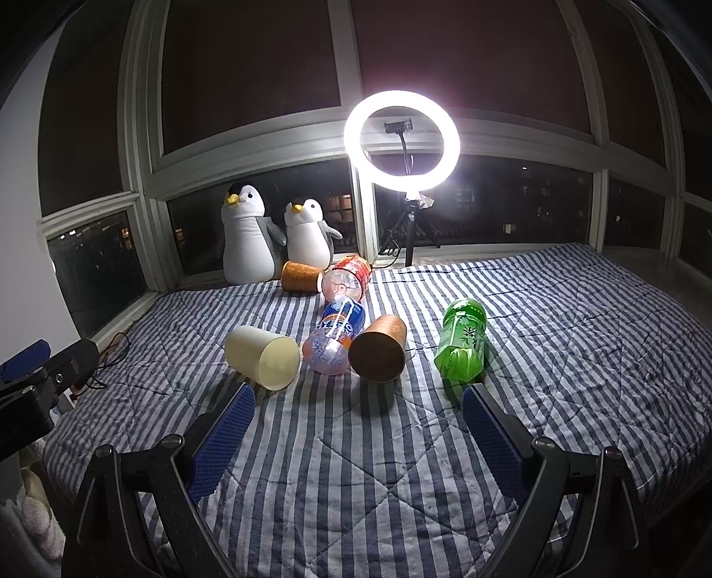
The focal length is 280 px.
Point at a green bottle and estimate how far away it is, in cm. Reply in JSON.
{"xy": [461, 350], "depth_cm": 30.7}
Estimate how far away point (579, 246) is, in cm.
60.9
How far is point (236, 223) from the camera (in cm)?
65.2
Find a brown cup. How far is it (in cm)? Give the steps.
Pixel: (377, 354)
Endpoints: (350, 347), (404, 349)
Size in the image = √((404 − 350)² + (349 − 347)²) = 54 px
Real size ≈ 6.7 cm
Distance = focal length × real size / size in the image = 280 × 6.7 / 54 = 34.7 cm
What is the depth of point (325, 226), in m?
0.710
